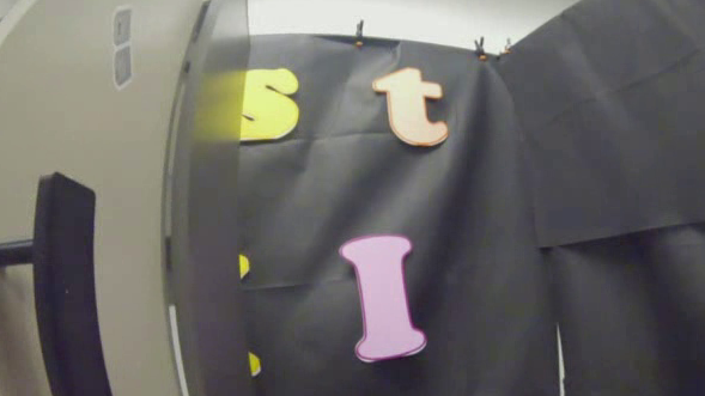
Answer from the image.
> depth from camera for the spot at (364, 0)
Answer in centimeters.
I'd estimate 115.0 centimeters.
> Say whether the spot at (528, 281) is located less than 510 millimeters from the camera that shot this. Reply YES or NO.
NO
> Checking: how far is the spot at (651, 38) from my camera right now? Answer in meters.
0.578 meters from the camera.
